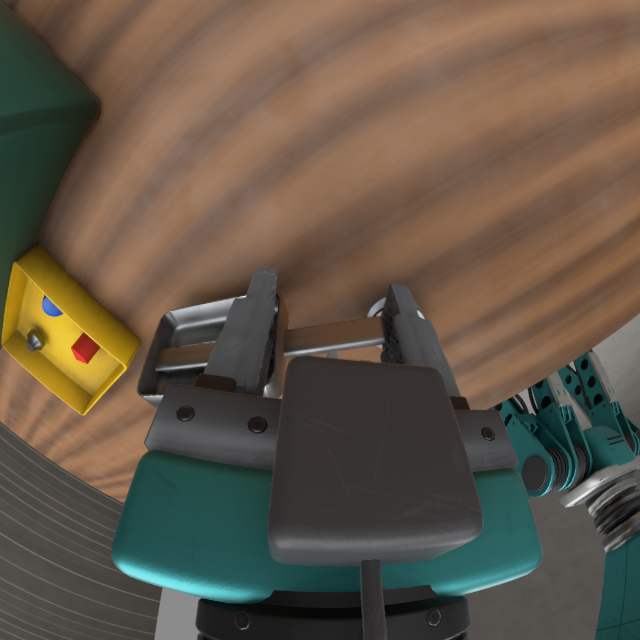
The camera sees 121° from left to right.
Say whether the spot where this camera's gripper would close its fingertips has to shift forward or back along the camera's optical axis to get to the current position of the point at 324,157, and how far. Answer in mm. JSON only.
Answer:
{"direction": "back", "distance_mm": 23}

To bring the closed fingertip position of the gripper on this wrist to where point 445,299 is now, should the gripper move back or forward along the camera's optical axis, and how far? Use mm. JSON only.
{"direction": "forward", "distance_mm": 26}

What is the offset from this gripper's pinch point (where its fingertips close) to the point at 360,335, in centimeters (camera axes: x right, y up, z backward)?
(1.3, -1.9, 1.8)

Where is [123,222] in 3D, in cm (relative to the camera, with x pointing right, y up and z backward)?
(-12.0, 6.0, -15.2)

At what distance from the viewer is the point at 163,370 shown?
0.508 ft

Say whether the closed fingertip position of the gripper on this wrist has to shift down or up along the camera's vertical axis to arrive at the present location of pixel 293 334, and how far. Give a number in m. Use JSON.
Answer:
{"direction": "down", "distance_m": 0.018}

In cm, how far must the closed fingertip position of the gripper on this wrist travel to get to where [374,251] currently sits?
3.7

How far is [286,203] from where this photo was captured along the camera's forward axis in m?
0.149

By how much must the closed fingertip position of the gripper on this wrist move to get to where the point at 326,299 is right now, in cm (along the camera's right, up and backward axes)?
(-0.2, 0.1, -2.8)

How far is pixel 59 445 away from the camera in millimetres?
385

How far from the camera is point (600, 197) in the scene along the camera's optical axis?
12.9 centimetres

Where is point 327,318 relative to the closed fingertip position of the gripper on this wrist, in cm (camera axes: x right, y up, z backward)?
(-0.1, -1.0, -3.7)

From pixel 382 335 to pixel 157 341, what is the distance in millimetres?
127

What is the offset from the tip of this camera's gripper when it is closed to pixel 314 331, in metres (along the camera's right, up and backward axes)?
(-0.008, -0.017, 0.010)

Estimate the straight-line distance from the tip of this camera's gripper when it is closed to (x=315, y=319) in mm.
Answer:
40

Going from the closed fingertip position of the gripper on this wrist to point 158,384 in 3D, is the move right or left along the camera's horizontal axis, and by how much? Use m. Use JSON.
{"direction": "left", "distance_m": 0.098}

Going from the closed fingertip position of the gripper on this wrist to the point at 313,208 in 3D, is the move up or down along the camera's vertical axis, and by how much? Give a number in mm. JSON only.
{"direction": "up", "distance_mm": 47}

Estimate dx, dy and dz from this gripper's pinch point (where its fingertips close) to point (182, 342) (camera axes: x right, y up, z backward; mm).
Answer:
(-91, -25, -17)

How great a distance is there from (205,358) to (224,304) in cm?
3.4

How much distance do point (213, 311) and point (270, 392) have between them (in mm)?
71
